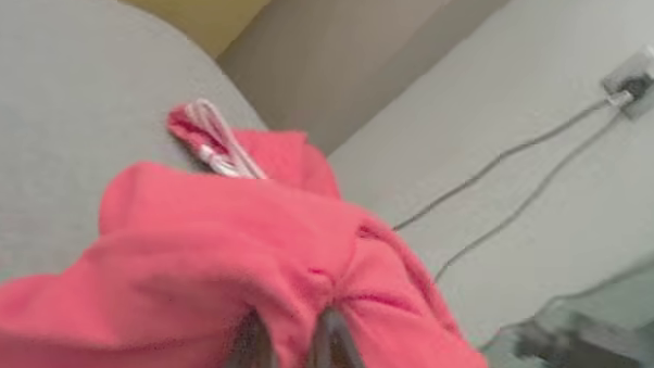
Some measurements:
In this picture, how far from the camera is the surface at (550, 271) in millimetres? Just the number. 1012
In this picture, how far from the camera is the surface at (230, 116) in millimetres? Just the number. 555
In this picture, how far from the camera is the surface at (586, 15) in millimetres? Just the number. 958
